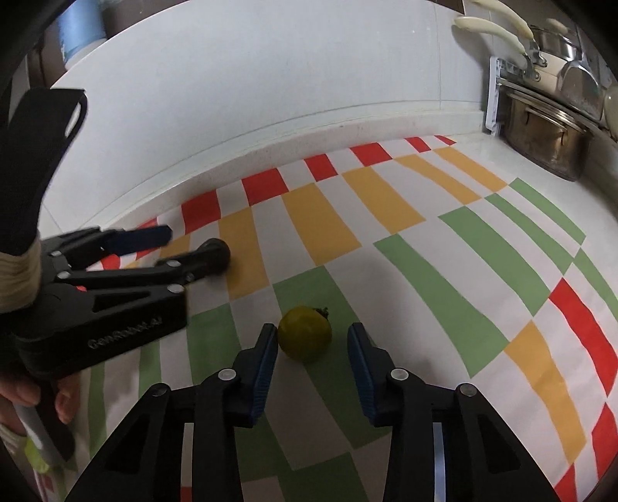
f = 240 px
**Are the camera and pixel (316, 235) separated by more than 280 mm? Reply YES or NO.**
NO

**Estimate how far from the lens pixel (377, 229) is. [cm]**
Pixel (377, 229) sits about 18.1 cm away.

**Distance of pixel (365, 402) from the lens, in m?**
0.077 m, roughly.

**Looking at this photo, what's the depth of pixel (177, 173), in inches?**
Pixel (177, 173) sits about 8.7 in away.

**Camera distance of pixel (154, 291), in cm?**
Roughly 8.1 cm from the viewpoint.

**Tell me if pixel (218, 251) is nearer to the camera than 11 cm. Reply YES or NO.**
NO

